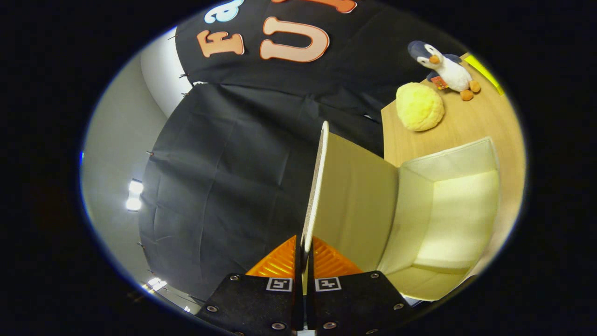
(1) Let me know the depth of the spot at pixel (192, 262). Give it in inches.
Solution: 25.4 in.
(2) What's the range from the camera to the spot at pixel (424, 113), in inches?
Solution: 10.5 in.
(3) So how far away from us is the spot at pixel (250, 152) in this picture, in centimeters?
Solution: 79.3 cm.
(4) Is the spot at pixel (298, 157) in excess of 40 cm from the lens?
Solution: Yep.
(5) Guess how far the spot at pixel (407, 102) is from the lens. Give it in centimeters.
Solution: 29.4 cm.
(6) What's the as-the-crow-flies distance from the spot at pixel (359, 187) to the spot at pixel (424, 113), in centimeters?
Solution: 31.5 cm.
